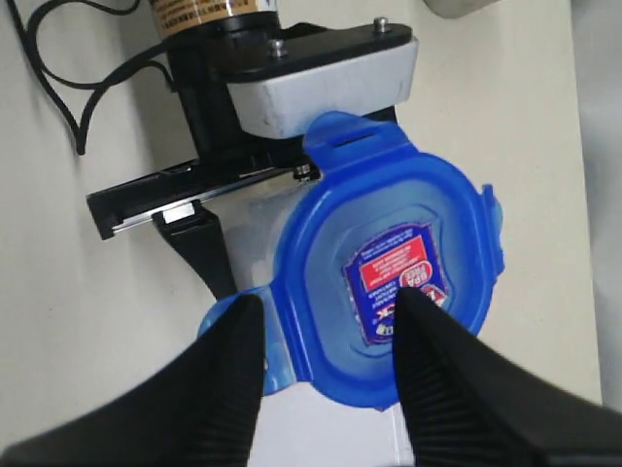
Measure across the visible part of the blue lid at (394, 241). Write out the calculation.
Physical span ≈ 8.8 cm
Edges: (353, 405), (417, 150)
Span in the image = √((417 - 353)² + (405 - 150)²) = 263 px
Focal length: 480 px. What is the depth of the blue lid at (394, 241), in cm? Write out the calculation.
Distance = focal length · physical span / span in the image = 480 · 8.8 / 263 = 16.1 cm
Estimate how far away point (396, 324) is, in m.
0.114
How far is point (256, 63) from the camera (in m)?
0.172
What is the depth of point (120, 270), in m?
0.304
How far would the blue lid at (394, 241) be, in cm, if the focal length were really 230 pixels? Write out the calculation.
Distance = focal length · physical span / span in the image = 230 · 8.8 / 263 = 7.7 cm
